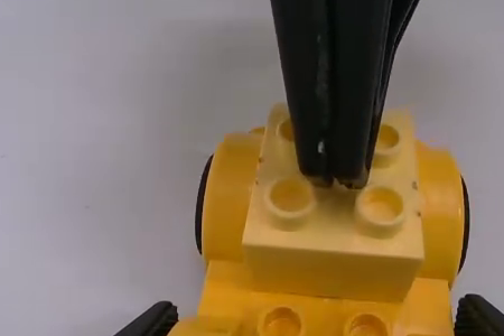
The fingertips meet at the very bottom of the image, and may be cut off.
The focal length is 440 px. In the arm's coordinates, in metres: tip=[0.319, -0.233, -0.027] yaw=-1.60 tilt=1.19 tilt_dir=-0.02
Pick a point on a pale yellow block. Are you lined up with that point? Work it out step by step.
Pale yellow block: at (333, 248)
Spot straight below the gripper: (316, 323)
Offset right in the picture ≈ 0.004 m
Offset up in the picture ≈ 0.002 m
Picture right, in the arm's axes = (cos(yaw), sin(yaw)) = (cos(-1.60), sin(-1.60)) = (-0.029, -1.000)
Picture up, in the arm's axes = (-sin(yaw), cos(yaw)) = (1.000, -0.029)
Move = offset right × picture right + offset up × picture up = 0.004 × (-0.029, -1.000) + 0.002 × (1.000, -0.029) = (0.002, -0.004) m
New position = tip + move = (0.319, -0.233) + (0.002, -0.004) = (0.321, -0.237) m
Length of the move = √(0.002² + (-0.004)²) = 0.004 m
Lined up (within 0.02 m)? 0.004 < 0.02, so yes
